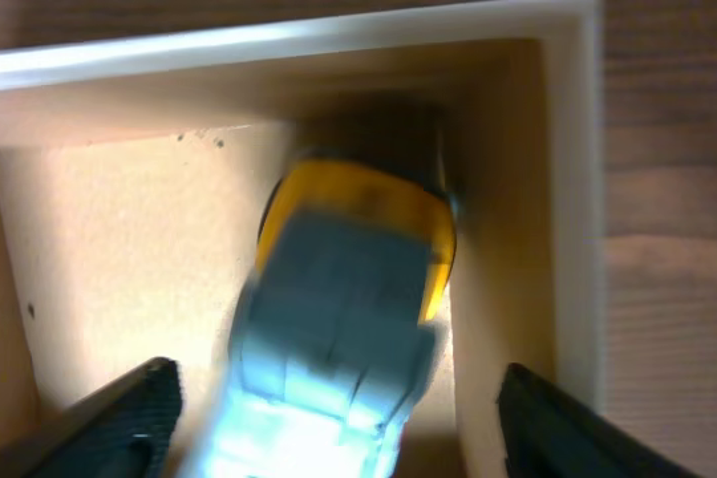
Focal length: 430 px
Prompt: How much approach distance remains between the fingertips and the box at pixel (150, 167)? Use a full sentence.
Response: The approach depth from the fingertips to the box at pixel (150, 167) is about 0.096 meters.

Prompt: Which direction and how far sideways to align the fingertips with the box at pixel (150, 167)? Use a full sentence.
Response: Centering the tool tip on the box at pixel (150, 167) calls for a sideways translation of 0.075 meters to the left.

